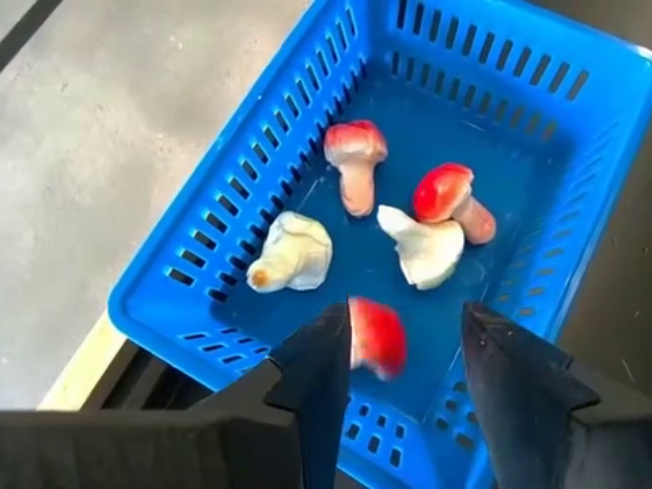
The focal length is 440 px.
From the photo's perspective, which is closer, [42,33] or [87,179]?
[87,179]

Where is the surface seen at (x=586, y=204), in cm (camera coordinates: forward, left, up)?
(12.3, -7.7, 1.2)

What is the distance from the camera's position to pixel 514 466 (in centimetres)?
7.3

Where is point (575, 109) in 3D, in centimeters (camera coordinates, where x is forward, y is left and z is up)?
(14.8, -8.9, 4.8)

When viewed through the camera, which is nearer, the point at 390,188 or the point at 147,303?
the point at 147,303

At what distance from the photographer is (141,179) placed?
1.161 m

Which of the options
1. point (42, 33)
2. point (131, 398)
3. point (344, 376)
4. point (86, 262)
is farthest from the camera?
point (42, 33)

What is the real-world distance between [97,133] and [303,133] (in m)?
1.232

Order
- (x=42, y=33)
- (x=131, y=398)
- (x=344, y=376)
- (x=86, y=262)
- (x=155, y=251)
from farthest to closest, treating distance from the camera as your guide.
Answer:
1. (x=42, y=33)
2. (x=86, y=262)
3. (x=131, y=398)
4. (x=155, y=251)
5. (x=344, y=376)

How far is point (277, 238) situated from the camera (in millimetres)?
157

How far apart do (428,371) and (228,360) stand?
7.1cm

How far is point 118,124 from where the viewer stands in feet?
4.007

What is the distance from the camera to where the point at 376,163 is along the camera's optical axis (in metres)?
0.179

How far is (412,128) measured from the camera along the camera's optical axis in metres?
0.181

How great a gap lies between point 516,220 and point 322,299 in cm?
8.1

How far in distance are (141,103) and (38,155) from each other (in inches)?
11.62

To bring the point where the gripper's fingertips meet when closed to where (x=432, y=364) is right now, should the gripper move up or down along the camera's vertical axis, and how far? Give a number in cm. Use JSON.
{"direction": "down", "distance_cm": 2.3}

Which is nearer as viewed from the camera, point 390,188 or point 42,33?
point 390,188

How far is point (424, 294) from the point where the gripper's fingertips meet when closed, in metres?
0.058

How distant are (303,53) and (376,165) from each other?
2.06 inches

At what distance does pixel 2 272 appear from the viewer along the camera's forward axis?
114.4cm

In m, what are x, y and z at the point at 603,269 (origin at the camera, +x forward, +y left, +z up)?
(0.160, -0.108, -0.010)

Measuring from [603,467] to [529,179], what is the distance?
0.141 m

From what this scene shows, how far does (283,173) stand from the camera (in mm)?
169

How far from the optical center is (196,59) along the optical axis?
1.250 metres

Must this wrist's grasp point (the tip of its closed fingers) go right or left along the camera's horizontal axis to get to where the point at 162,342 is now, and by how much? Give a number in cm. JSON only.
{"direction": "left", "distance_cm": 6.5}

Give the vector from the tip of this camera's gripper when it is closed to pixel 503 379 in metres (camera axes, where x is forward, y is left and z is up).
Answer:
(-0.031, -0.011, -0.004)
